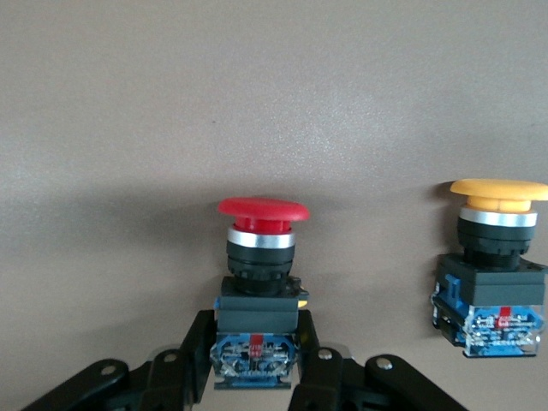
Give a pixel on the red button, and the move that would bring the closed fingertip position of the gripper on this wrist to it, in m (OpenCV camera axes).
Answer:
[259,292], offset (0.004, -0.025, -0.029)

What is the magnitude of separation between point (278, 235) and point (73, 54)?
0.122 m

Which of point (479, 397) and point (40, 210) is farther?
point (479, 397)

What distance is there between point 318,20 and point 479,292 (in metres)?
0.139

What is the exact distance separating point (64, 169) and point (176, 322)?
89 mm

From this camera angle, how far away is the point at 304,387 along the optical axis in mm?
92

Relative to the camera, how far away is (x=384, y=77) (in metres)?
0.155

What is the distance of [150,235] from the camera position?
6.15 inches

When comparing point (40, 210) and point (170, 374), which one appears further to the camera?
point (40, 210)

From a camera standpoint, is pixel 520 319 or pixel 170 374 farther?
pixel 520 319

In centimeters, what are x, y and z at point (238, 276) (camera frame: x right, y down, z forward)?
(-1.5, 2.8, 13.5)

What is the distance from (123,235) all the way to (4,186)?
57mm

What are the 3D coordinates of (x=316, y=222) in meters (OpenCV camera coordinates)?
(0.020, 0.007, 0.160)

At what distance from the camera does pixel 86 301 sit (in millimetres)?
157

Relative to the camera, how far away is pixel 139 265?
15.7cm

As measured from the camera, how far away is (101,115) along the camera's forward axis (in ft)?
0.490

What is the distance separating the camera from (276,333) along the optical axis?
135mm

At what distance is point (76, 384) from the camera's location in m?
0.100
